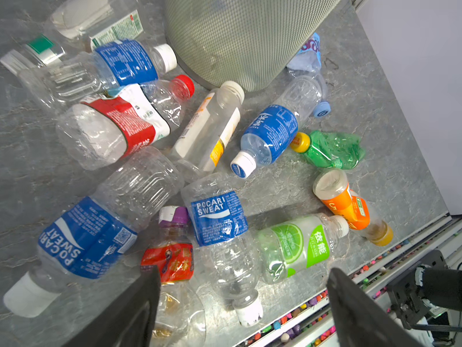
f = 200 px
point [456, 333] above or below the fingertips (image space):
below
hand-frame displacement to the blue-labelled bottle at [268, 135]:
45 millimetres right, then 8 millimetres up, then 198 millimetres forward
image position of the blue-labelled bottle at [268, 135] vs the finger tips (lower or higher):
higher
